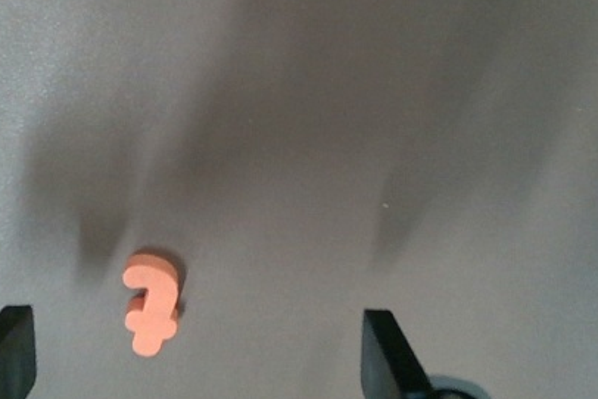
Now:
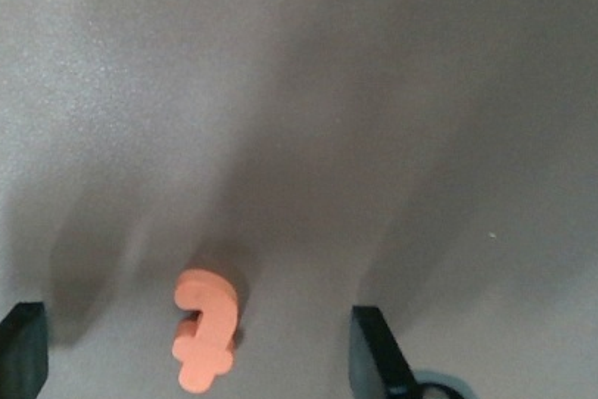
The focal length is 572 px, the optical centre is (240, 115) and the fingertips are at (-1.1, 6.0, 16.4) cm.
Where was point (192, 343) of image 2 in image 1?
[141, 316]
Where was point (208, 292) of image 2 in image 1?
[151, 273]
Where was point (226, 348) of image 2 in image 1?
[170, 317]
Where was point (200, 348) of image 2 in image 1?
[149, 319]
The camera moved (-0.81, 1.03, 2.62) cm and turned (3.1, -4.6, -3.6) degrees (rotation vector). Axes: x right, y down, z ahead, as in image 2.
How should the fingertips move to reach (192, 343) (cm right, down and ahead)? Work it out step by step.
In image 1: (141, 316)
Lens distortion: small
Corrected for the turn = (141, 316) rotated by (-3.1, 4.6, 3.6) degrees = (173, 344)
Shift in x = 173 − 192 = -19 px
Pixels from centre = 173 − 240 = -67 px
Depth = (focal length × move right − pixels from centre × move ahead) ÷ shift = (572 × (-0.81) − (-67) × 2.62) ÷ (-19) = (-463.32 − (-175.54)) ÷ (-19) = -287.78 ÷ (-19) = 15.1 cm
Right of the camera = (x − centre x) × depth ÷ focal length = (192 − 240) × 15.1 ÷ 572 = -1.3 cm
Down from the camera = (y − centre y) × depth ÷ focal length = (343 − 115) × 15.1 ÷ 572 = 6.0 cm
Offset = (right, down, depth) − fingertips = (-1.3, 6.0, 15.1) − (-1.1, 6.0, 16.4) = (-0.2, 0.0, -1.3) cm
Between the fingers? yes
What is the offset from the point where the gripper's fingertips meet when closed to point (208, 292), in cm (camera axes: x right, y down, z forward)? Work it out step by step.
In image 1: (151, 273)
Lens distortion: small
Corrected for the turn = (151, 273) rotated by (-3.1, 4.6, 3.6) degrees = (186, 301)
Shift in x = 186 − 208 = -22 px
Pixels from centre = 186 − 240 = -54 px
Depth = (focal length × move right − pixels from centre × move ahead) ÷ shift = (572 × (-0.81) − (-54) × 2.62) ÷ (-22) = (-463.32 − (-141.48)) ÷ (-22) = -321.84 ÷ (-22) = 14.6 cm
Right of the camera = (x − centre x) × depth ÷ focal length = (208 − 240) × 14.6 ÷ 572 = -0.8 cm
Down from the camera = (y − centre y) × depth ÷ focal length = (292 − 115) × 14.6 ÷ 572 = 4.5 cm
Offset = (right, down, depth) − fingertips = (-0.8, 4.5, 14.6) − (-1.1, 6.0, 16.4) = (0.3, -1.5, -1.8) cm
Between the fingers? maybe
